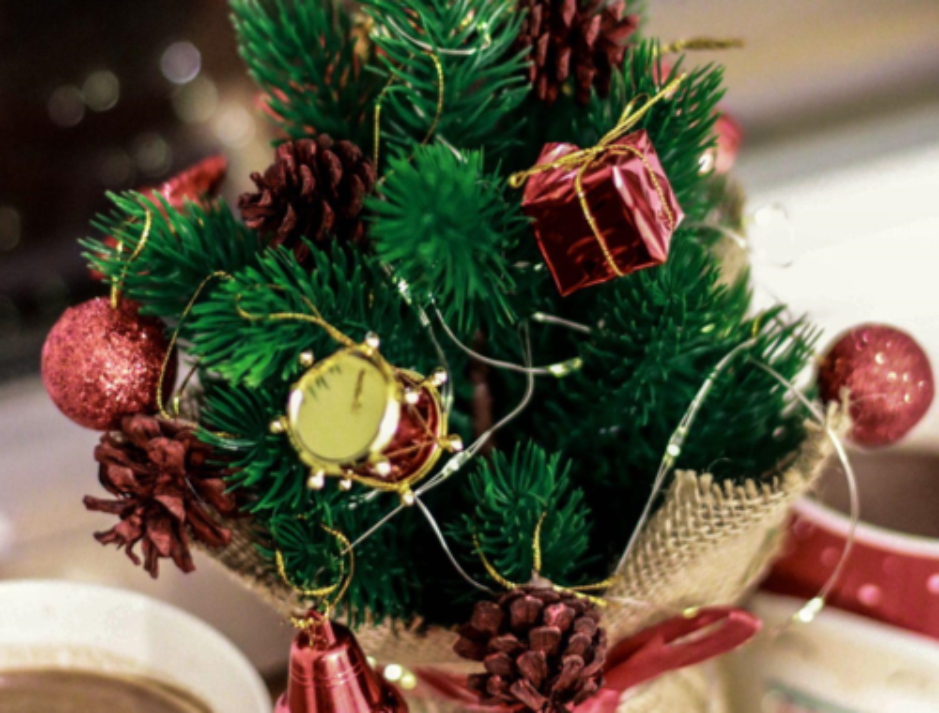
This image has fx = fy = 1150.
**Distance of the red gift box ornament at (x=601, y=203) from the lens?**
That's 9.5 inches.

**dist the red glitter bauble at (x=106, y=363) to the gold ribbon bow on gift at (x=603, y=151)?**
Looks like 4.9 inches.

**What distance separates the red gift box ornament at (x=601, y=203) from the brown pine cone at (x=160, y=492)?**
4.6 inches

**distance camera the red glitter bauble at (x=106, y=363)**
About 10.5 inches from the camera.

